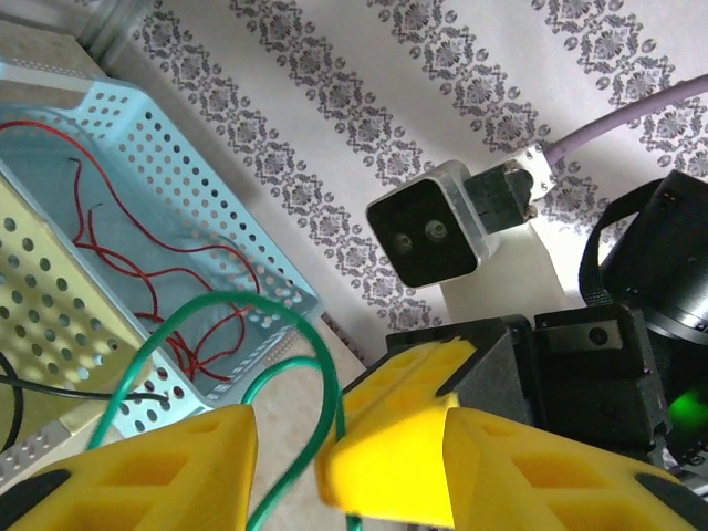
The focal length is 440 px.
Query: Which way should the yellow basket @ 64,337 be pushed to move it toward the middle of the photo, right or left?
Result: right
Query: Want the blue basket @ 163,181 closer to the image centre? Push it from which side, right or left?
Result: left
